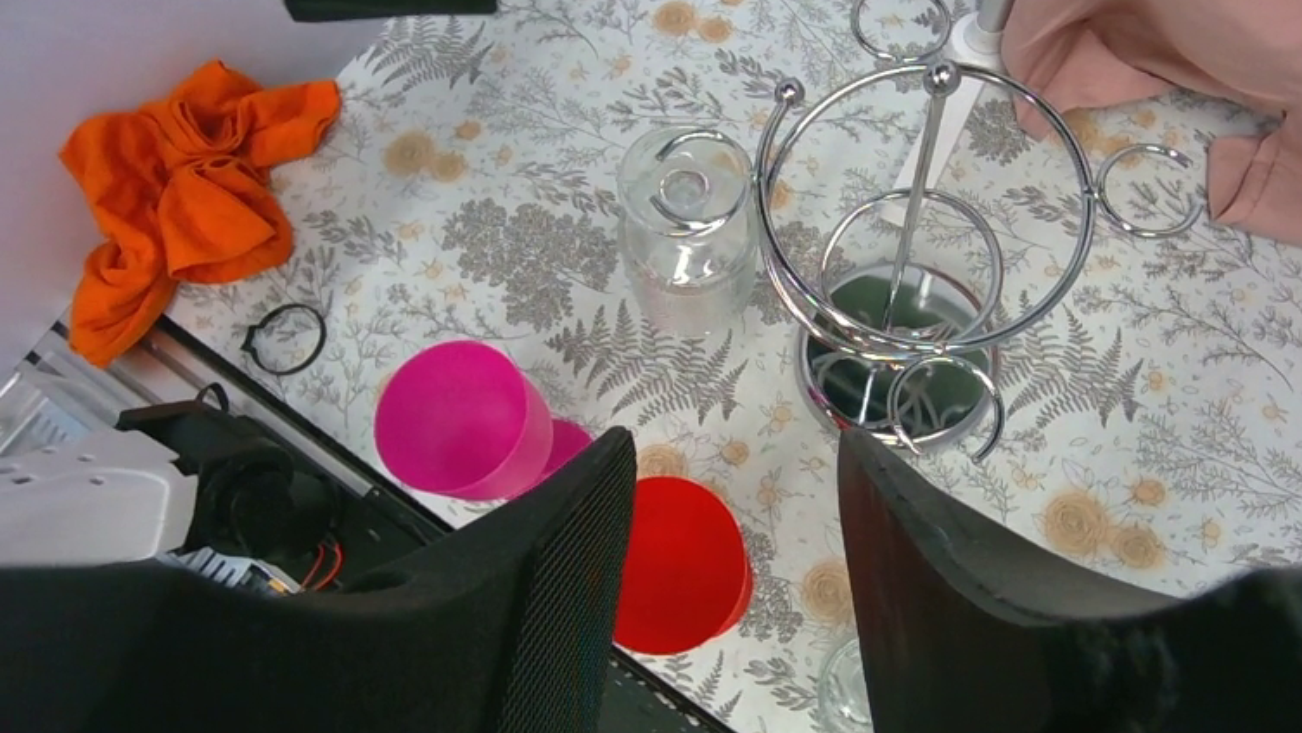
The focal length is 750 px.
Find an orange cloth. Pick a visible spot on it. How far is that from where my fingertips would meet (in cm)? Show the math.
Where the fingertips would meet: pixel (736, 448), depth ≈ 14.9 cm
Orange cloth: pixel (170, 161), depth ≈ 60.9 cm
Ahead = object depth − fingertip depth = 60.9 − 14.9 = 46.0 cm
Right of the fingertips ≈ -46.9 cm
Down from the fingertips ≈ -17.9 cm
Distance = √(ahead² + right² + down²) = √(46.0² + (-46.9)² + (-17.9)²) = 68.1 cm
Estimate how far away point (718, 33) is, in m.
0.667
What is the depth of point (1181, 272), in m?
0.559
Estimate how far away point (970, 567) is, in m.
0.080
